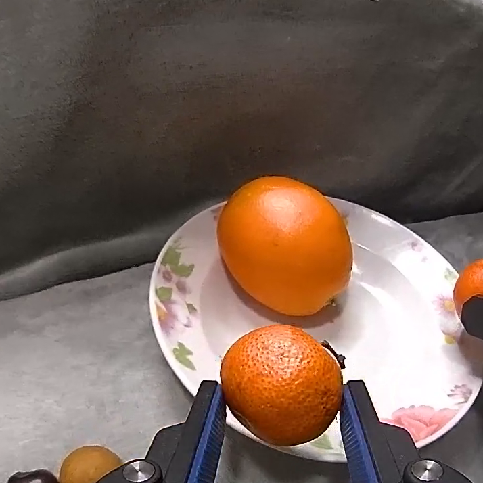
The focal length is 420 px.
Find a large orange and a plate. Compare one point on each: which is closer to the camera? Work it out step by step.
Large orange: pixel (285, 243), depth ≈ 19.3 cm
Plate: pixel (398, 331), depth ≈ 23.2 cm
Comparison: 19.3 < 23.2
Closer to the camera: large orange
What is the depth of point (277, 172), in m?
0.252
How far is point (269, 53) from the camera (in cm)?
18.8
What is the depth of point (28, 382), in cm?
16.9
